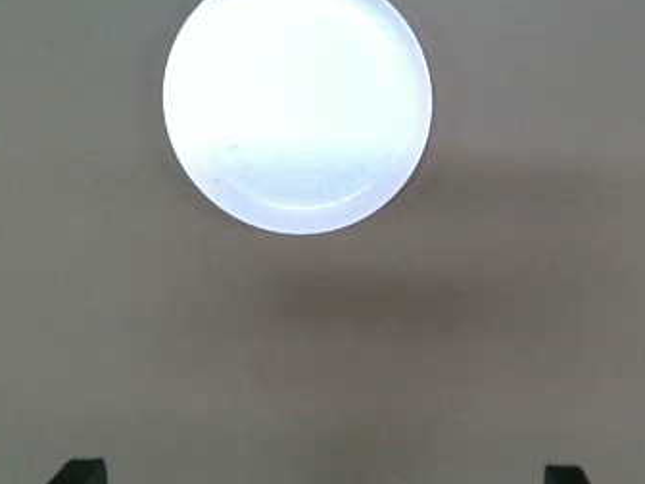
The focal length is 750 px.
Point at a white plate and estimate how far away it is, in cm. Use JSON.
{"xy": [296, 85], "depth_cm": 52.0}
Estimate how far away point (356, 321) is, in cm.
57.0
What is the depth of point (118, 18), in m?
0.51
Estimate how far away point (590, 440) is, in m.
0.60
